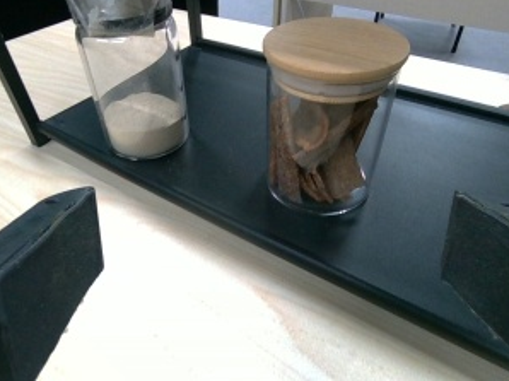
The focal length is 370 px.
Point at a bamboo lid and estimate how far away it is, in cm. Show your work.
Position in the image: (337, 52)
Endpoints: (263, 51), (409, 51)
Size in pixels = 409 - 263 = 146 px
True size ≈ 6.4 cm
Distance from the camera = focal length × true size / size in pixels = 370 × 6.4 / 146 = 16.2 cm
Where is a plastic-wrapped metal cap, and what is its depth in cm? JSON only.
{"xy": [118, 0], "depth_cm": 18.5}
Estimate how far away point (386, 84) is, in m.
0.165
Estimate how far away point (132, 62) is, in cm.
20.5
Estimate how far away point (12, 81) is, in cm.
25.1
